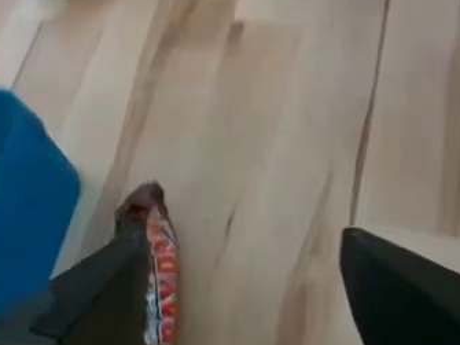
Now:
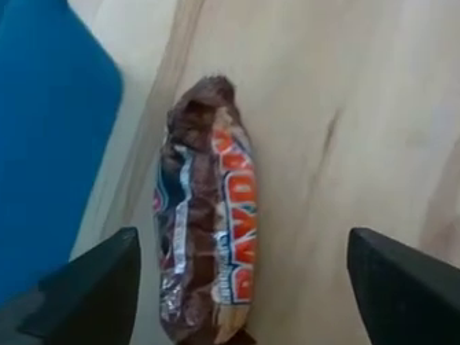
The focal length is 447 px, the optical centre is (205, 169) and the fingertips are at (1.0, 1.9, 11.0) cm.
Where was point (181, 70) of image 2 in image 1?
[125, 177]
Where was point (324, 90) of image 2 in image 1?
[225, 193]
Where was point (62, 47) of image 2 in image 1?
[40, 166]
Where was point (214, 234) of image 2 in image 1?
[147, 295]
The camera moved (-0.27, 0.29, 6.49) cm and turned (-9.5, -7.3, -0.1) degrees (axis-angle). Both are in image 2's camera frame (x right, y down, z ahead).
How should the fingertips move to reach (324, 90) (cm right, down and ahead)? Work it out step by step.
Same point in image 1: (225, 193)
Lens distortion: small
Without the rotation = (225, 193) rotated by (9.5, 7.3, 0.1) degrees = (283, 118)
Disparity in x = 283 - 324 = -41 px
Pixels from centre = 283 - 205 = 78 px
Depth = (focal length * move right - pixels from centre * move ahead) / disparity = (447 * (-0.27) - 78 * 6.49) / (-41) = (-120.69 - 506.22) / (-41) = -626.91 / (-41) = 15.3 cm
Right of the camera = (x - centre x) * depth / focal length = (324 - 205) * 15.3 / 447 = 4.1 cm
Down from the camera = (y - centre y) * depth / focal length = (90 - 169) * 15.3 / 447 = -2.7 cm
Offset = (right, down, depth) - fingertips = (4.1, -2.7, 15.3) - (1.0, 1.9, 11.0) = (3.1, -4.6, 4.3) cm
Between the fingers? no
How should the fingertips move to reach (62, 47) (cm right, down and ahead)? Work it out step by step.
Same point in image 1: (40, 166)
Lens distortion: small
Without the rotation = (40, 166) rotated by (9.5, 7.3, 0.1) degrees = (100, 92)
Disparity in y = 92 - 47 = 45 px
Pixels from centre = 92 - 169 = -77 px
Depth = (focal length * move down - pixels from centre * move ahead) / disparity = (447 * 0.29 - (-77) * 6.49) / 45 = (129.63 - (-499.73)) / 45 = 629.36 / 45 = 14.0 cm
Right of the camera = (x - centre x) * depth / focal length = (62 - 205) * 14.0 / 447 = -4.5 cm
Down from the camera = (y - centre y) * depth / focal length = (47 - 169) * 14.0 / 447 = -3.8 cm
Offset = (right, down, depth) - fingertips = (-4.5, -3.8, 14.0) - (1.0, 1.9, 11.0) = (-5.5, -5.7, 3.0) cm
Between the fingers? no
